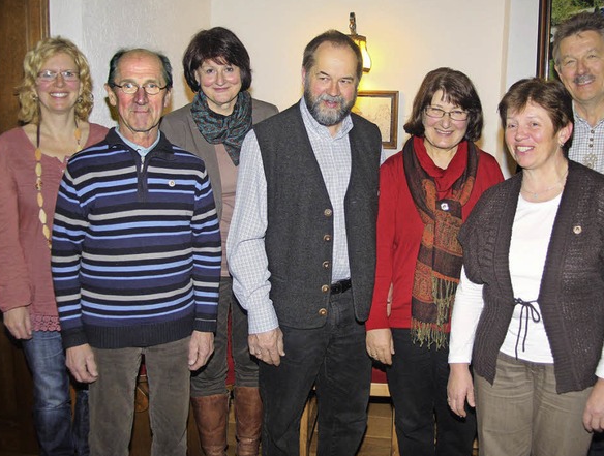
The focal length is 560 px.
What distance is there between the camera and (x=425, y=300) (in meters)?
1.85

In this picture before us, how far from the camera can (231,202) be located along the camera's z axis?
84.4 inches

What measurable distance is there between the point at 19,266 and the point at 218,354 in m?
0.78

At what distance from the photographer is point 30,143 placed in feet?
6.58

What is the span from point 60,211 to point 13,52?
3.66 feet

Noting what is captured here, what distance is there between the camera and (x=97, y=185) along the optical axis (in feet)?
5.63

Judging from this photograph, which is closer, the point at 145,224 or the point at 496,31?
the point at 145,224

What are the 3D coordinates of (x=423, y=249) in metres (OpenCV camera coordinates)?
(0.40, 0.07, 1.85)

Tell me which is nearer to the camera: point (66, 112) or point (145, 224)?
point (145, 224)

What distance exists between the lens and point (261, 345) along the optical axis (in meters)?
1.81

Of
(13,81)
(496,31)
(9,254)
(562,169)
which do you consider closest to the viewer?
(562,169)

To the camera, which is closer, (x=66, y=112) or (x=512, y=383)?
(x=512, y=383)

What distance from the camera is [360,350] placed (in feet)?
6.36

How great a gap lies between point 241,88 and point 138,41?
1.06 meters

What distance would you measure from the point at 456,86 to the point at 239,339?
122cm

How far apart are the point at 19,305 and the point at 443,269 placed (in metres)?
1.45

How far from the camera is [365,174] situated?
6.24 ft

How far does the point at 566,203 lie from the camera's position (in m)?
1.54

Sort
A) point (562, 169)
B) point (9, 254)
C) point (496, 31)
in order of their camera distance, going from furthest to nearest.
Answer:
point (496, 31) → point (9, 254) → point (562, 169)

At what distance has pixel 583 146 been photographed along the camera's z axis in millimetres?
2010

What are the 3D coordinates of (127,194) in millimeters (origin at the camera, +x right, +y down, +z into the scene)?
(-536, -102, 1726)

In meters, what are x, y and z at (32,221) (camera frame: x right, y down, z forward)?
(-0.95, -0.02, 1.98)

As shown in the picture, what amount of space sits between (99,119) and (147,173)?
1.05 m
